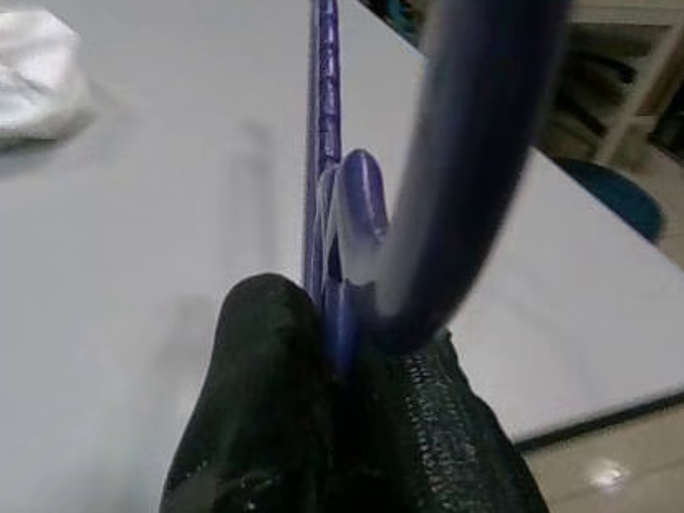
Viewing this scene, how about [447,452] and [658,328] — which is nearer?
[447,452]

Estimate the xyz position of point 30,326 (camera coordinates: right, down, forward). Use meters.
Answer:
(-0.114, 0.026, 0.238)

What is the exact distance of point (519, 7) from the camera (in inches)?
1.96

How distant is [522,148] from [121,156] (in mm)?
310

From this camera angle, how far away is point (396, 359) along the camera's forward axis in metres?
0.07

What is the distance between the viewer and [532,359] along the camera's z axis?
291 millimetres

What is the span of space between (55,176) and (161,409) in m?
0.14

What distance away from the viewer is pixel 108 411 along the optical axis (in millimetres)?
220

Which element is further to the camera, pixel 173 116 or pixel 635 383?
pixel 173 116

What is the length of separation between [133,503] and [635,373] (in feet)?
0.70

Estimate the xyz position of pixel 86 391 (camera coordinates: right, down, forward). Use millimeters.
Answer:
(-87, 46, 224)

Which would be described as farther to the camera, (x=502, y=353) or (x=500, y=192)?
(x=502, y=353)

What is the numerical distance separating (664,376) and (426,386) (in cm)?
27.2

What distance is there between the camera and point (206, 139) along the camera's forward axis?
363mm

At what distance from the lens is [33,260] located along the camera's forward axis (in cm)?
26.5

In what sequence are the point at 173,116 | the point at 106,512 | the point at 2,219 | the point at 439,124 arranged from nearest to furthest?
1. the point at 439,124
2. the point at 106,512
3. the point at 2,219
4. the point at 173,116

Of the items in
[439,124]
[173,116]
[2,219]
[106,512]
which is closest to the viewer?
[439,124]

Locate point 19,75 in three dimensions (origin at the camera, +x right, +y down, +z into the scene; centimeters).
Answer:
(-15.7, -8.8, 31.6)

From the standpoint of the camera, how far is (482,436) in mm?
65

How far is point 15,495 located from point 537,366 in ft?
0.67

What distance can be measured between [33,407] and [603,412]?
214 mm

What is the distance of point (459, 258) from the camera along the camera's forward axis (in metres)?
0.06

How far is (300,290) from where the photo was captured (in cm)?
8.6
